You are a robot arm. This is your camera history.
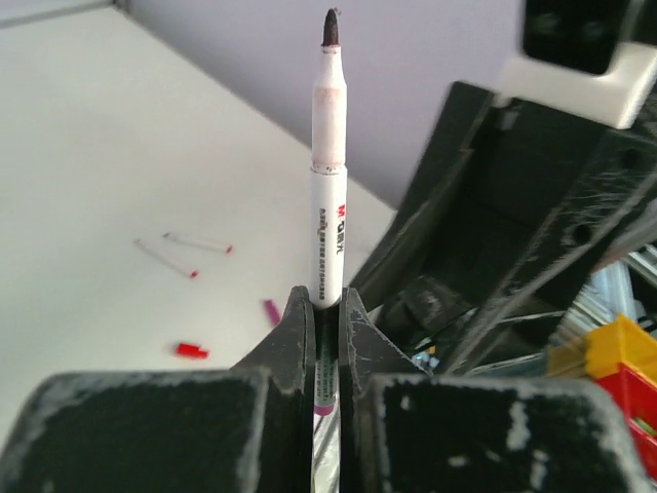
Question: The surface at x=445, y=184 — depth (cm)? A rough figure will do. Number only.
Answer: 18

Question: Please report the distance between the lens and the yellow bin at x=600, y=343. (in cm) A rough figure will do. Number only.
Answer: 74

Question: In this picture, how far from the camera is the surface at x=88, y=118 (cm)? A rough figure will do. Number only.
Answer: 57

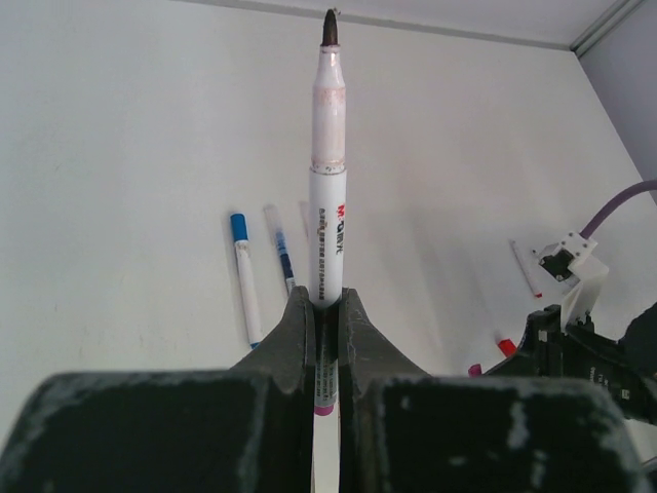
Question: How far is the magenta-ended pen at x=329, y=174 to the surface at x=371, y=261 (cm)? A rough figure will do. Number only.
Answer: 38

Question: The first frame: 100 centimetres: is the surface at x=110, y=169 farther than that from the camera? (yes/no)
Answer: No.

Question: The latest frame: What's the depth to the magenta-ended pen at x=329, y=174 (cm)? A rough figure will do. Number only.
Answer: 10

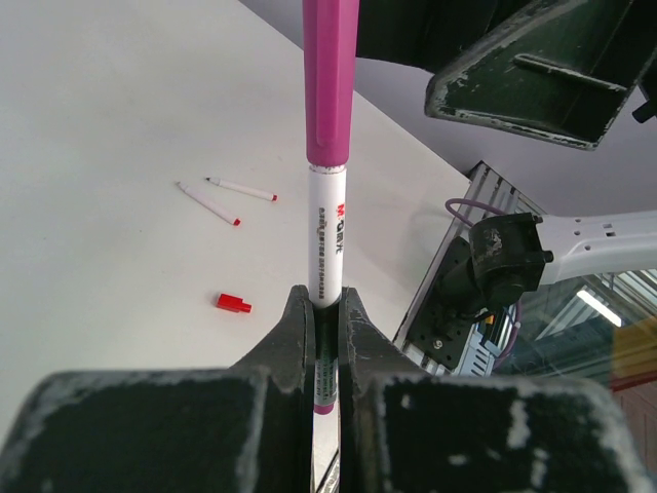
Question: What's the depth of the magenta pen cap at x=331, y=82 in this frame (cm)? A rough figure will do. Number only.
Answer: 9

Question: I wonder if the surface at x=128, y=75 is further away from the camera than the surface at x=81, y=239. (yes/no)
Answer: Yes.

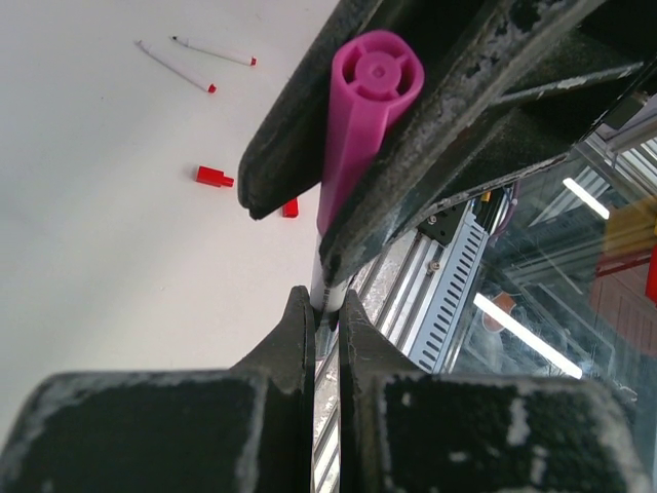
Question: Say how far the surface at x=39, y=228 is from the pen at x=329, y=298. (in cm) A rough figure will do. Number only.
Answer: 30

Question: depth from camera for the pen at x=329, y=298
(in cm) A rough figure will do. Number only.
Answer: 12

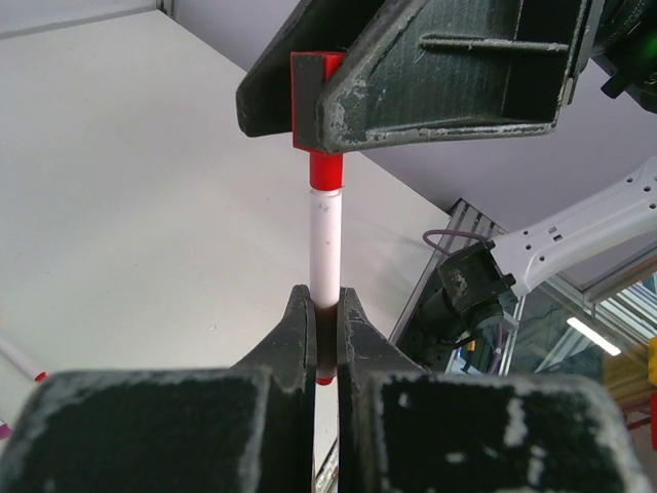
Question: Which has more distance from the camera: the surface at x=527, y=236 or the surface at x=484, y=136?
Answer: surface at x=527, y=236

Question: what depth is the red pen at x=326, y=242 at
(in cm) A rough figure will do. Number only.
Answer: 11

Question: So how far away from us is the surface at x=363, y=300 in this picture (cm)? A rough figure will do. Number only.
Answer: 54

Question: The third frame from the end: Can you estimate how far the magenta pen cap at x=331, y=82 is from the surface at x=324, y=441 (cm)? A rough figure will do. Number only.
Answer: 37

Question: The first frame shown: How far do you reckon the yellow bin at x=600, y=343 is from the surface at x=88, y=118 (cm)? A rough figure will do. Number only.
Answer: 95

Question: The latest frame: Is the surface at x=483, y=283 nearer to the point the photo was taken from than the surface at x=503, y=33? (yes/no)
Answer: No.

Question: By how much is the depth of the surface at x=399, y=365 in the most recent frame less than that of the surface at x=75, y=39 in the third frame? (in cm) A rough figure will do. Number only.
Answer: 43

